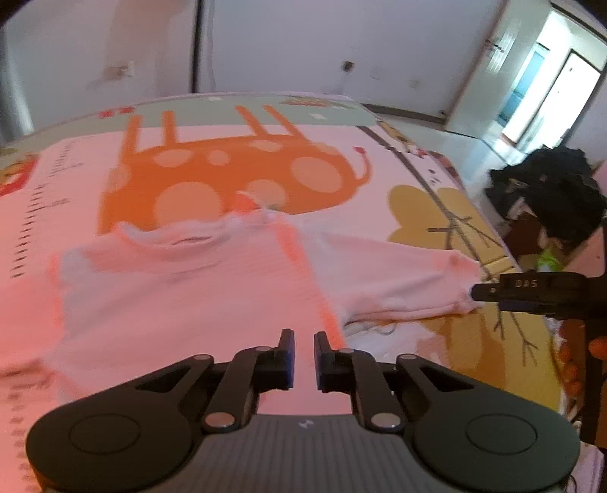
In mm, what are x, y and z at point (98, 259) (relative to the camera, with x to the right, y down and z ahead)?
(-193, -8, 217)

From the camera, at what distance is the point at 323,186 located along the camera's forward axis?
369 mm

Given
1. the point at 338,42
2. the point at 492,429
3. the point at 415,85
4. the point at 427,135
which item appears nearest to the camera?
the point at 492,429

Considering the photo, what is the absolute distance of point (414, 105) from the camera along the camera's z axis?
2.002 m

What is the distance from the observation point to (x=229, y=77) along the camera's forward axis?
1.259 meters

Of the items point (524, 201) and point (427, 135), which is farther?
point (427, 135)

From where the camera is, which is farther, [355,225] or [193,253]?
[355,225]

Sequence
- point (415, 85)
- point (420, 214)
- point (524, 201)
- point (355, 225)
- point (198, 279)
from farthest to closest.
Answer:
1. point (415, 85)
2. point (524, 201)
3. point (420, 214)
4. point (355, 225)
5. point (198, 279)

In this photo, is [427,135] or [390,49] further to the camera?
[427,135]

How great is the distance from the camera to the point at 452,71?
1759 millimetres

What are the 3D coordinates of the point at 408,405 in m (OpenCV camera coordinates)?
(0.031, 0.041, 0.073)

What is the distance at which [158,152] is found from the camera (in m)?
0.352

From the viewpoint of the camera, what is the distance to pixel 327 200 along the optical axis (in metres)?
0.355

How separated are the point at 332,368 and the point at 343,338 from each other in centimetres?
14.6

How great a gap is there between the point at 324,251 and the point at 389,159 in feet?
0.885

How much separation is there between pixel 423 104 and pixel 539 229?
5.222ft

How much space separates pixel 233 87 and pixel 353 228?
1424 millimetres

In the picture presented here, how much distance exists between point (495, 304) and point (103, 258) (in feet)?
1.564

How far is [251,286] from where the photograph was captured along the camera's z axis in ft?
0.830

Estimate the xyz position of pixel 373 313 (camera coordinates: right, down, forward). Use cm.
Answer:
(6.8, 4.4, 26.9)

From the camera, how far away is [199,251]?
24.9cm

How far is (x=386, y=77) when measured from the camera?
1.681 meters

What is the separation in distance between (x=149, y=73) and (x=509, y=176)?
2.457 metres
